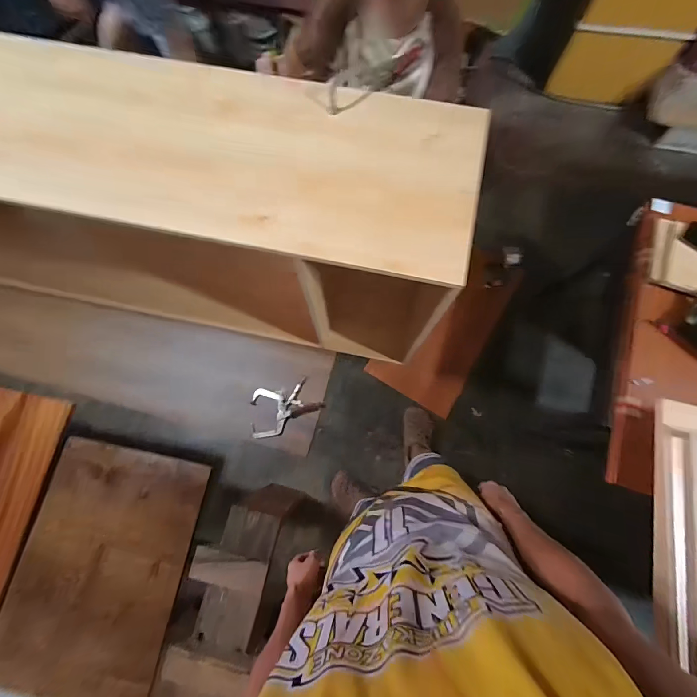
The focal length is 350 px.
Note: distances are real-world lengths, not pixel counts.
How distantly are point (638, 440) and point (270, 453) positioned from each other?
117.0 centimetres

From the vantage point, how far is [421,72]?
1.099 m

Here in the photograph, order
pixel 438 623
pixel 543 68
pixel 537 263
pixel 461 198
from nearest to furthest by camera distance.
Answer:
pixel 438 623 < pixel 461 198 < pixel 537 263 < pixel 543 68

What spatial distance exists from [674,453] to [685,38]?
1.919m

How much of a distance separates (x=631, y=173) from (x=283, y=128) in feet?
4.558

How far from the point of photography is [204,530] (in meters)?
0.858

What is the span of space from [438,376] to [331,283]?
2.037ft

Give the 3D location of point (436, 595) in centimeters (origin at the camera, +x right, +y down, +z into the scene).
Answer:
(8.1, 22.7, 32.0)

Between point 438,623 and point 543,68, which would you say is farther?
point 543,68

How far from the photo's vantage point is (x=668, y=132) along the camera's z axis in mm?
1703

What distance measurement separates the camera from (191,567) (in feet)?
2.779

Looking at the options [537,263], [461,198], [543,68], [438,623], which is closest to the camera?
[438,623]

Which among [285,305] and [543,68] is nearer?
[285,305]

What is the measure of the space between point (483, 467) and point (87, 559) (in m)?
1.264

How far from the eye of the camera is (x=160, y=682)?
78.4cm

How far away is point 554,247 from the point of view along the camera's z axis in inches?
53.58

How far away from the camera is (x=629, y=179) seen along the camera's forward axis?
4.398ft

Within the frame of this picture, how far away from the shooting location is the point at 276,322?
145.9cm

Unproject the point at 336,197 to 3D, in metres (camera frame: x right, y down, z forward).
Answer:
(-0.029, -0.358, 0.824)

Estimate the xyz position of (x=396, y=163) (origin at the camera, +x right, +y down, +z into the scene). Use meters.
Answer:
(0.115, -0.440, 0.828)

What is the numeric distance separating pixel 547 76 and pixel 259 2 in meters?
1.406

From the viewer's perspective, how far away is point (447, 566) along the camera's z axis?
369 millimetres
